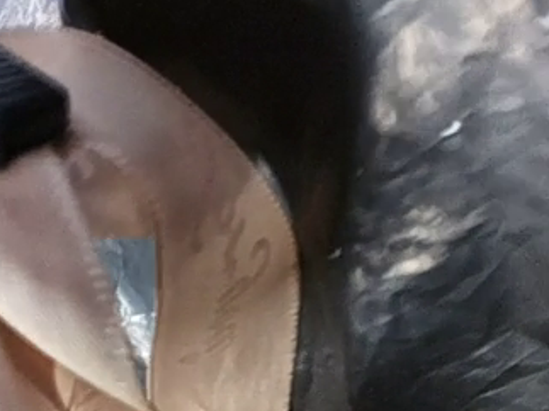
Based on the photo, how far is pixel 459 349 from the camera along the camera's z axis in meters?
0.08

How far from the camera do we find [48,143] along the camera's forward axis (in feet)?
0.19

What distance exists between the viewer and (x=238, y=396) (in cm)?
10.0

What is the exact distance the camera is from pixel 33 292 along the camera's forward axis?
0.05m
